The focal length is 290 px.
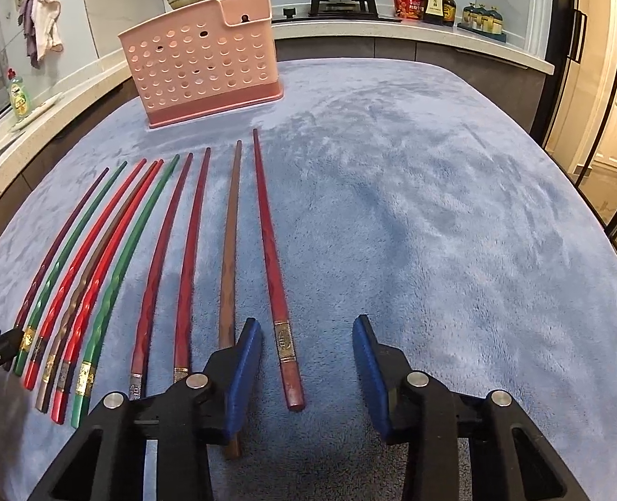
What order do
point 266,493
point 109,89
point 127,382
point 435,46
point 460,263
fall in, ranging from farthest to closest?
point 435,46 > point 109,89 > point 460,263 > point 127,382 > point 266,493

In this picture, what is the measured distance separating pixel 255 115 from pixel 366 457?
312mm

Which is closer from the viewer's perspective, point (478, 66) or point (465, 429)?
point (465, 429)

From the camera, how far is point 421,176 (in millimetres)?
191

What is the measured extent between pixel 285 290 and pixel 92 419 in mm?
105

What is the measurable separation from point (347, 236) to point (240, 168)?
11.0 cm

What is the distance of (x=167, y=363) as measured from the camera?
0.393 ft

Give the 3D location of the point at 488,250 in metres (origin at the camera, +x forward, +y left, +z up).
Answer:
(0.145, -0.105, 0.000)

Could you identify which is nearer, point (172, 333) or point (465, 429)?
point (465, 429)

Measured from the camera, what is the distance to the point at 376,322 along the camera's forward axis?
12.5 centimetres

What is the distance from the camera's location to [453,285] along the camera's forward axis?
0.133m

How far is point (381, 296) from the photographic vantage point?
5.26 inches

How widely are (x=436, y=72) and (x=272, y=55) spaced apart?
0.300m

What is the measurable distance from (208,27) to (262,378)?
0.335 m

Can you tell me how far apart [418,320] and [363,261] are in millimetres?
42

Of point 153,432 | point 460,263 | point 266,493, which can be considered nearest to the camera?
point 153,432

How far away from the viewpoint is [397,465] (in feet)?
0.273

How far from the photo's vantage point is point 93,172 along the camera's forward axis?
26.7cm

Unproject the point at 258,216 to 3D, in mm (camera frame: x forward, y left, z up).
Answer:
(180, 32, 21)

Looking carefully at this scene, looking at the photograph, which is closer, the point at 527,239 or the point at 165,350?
the point at 165,350

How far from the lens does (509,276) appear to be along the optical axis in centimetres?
13.2

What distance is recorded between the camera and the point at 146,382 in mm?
113

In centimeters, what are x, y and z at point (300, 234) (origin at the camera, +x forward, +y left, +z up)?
(16.5, 0.5, 0.9)
